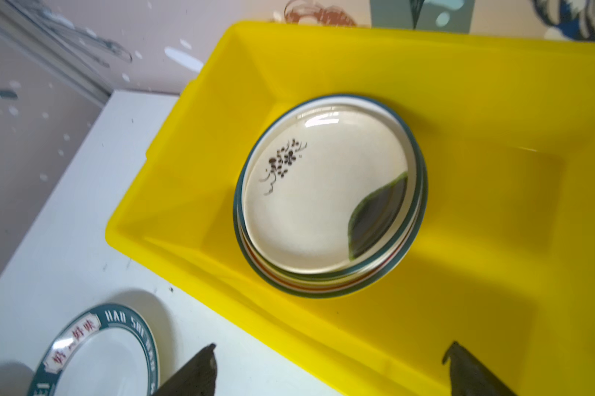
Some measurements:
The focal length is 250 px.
- If you stood beside the camera facing the same way as the lens, which side is the plate @ (97, 374) on, right or left?
1: left
2: right
- 1
- Rotating the image by a half turn, which half holds the yellow plastic bin @ (542, 272), left or right?
1: right
2: left
- 2
